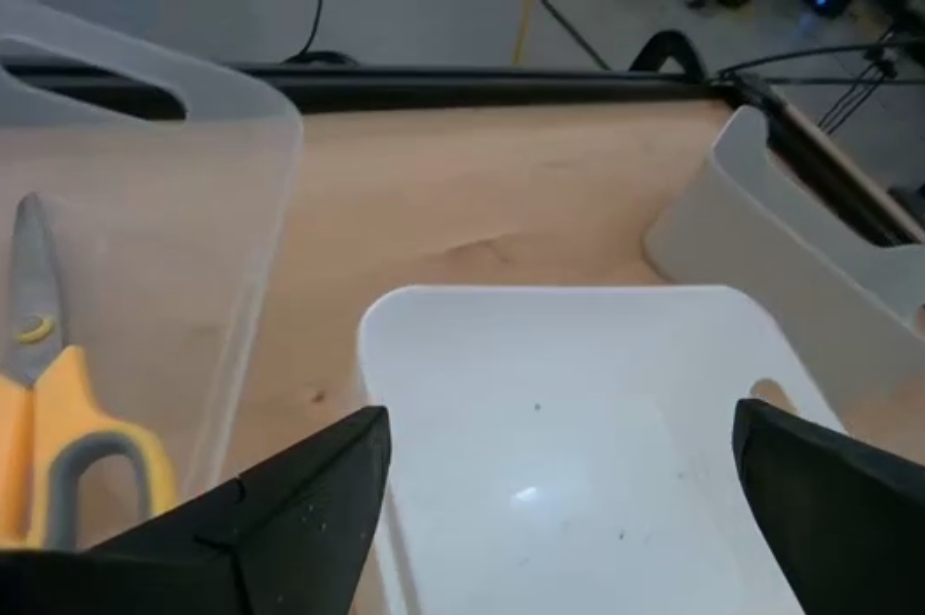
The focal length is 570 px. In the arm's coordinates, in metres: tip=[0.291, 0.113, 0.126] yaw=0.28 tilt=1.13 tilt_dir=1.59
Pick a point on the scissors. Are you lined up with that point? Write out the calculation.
Scissors: pixel (41, 433)
Where the gripper would land, going straight down: (386, 572)
Gap right in the picture: about -0.102 m
Gap up in the picture: about 0.020 m
Picture right, in the arm's axes = (cos(yaw), sin(yaw)) = (cos(0.28), sin(0.28)) = (0.961, 0.276)
Picture up, in the arm's axes = (-sin(yaw), cos(yaw)) = (-0.276, 0.961)
Move = gap right * picture right + gap up * picture up = -0.102 * (0.961, 0.276) + 0.020 * (-0.276, 0.961) = (-0.104, -0.009) m
Goal = tip + move = (0.291, 0.113) + (-0.104, -0.009) = (0.187, 0.104) m
Distance to move = sqrt((-0.104)^2 + (-0.009)^2) = 0.104 m
Lined up (within 0.02 m)? 0.104 >= 0.02, so no
